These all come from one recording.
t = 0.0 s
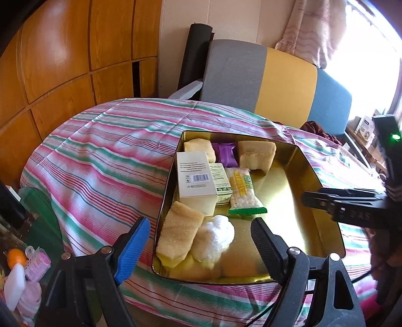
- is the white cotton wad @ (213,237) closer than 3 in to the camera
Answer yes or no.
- no
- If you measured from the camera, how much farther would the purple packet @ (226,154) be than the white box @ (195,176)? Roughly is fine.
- 3 in
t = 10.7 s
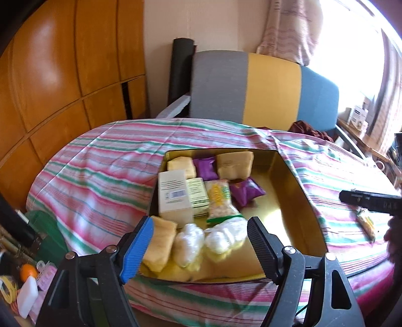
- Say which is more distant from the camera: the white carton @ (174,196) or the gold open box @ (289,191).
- the gold open box
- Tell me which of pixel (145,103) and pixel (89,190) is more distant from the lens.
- pixel (145,103)
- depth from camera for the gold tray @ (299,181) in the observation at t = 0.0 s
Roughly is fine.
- 12 in
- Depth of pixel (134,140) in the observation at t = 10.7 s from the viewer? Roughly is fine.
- 19 in
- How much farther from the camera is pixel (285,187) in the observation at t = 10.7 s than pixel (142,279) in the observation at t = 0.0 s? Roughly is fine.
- 6 in
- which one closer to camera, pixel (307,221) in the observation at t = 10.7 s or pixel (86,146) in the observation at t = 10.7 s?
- pixel (307,221) in the observation at t = 10.7 s
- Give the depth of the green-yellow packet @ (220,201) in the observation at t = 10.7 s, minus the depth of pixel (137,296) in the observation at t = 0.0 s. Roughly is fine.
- 5 in
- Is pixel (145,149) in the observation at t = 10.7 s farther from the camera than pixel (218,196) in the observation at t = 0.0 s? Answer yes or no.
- yes
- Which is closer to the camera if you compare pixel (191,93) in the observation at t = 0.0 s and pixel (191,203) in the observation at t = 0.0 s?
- pixel (191,203) in the observation at t = 0.0 s
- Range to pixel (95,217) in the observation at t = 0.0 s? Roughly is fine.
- 8 in
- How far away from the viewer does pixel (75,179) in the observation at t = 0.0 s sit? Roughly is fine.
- 10 in
